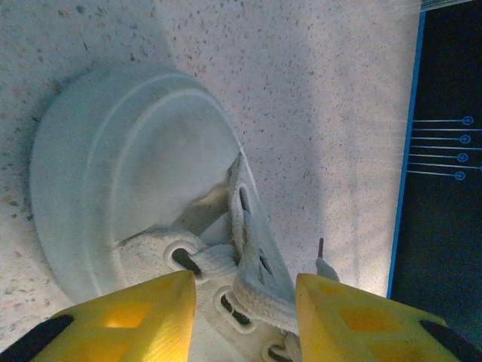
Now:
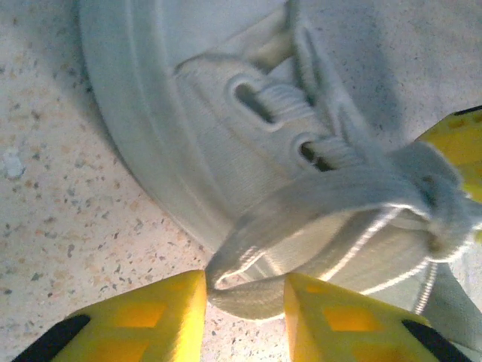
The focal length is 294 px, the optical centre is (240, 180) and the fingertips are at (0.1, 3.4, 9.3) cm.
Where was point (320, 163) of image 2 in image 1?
[235, 313]
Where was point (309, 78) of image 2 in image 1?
[238, 236]
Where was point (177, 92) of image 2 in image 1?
[120, 260]
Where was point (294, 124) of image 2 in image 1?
[219, 280]
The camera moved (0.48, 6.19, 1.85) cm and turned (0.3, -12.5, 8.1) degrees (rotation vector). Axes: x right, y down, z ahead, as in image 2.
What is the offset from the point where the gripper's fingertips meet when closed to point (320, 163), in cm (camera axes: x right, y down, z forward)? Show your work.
In image 1: (235, 313)
Lens distortion: small
Corrected for the turn = (235, 313) rotated by (-0.3, 12.5, -8.1) degrees = (320, 313)
Shift in y = 313 - 163 = 150 px
Pixels from centre = 313 - 180 = 133 px
Depth = (focal length * move down - pixels from centre * move ahead) / shift = (294 * 6.19 - 133 * 1.85) / 150 = (1819.86 - 246.05) / 150 = 1573.81 / 150 = 10.5 cm
Right of the camera = (x - centre x) * depth / focal length = (320 - 240) * 10.5 / 294 = 2.9 cm
Down from the camera = (y - centre y) * depth / focal length = (163 - 180) * 10.5 / 294 = -0.6 cm
Offset = (right, down, depth) - fingertips = (2.9, -0.6, 10.5) - (0.1, 3.4, 9.3) = (2.8, -4.0, 1.2) cm
Between the fingers? no
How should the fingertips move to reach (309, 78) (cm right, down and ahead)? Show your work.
In image 1: (238, 236)
Lens distortion: small
Corrected for the turn = (238, 236) rotated by (-0.3, 12.5, -8.1) degrees = (311, 234)
Shift in y = 234 - 78 = 156 px
Pixels from centre = 234 - 180 = 54 px
Depth = (focal length * move down - pixels from centre * move ahead) / shift = (294 * 6.19 - 54 * 1.85) / 156 = (1819.86 - 99.9) / 156 = 1719.96 / 156 = 11.0 cm
Right of the camera = (x - centre x) * depth / focal length = (309 - 240) * 11.0 / 294 = 2.6 cm
Down from the camera = (y - centre y) * depth / focal length = (78 - 180) * 11.0 / 294 = -3.8 cm
Offset = (right, down, depth) - fingertips = (2.6, -3.8, 11.0) - (0.1, 3.4, 9.3) = (2.5, -7.2, 1.7) cm
Between the fingers? no
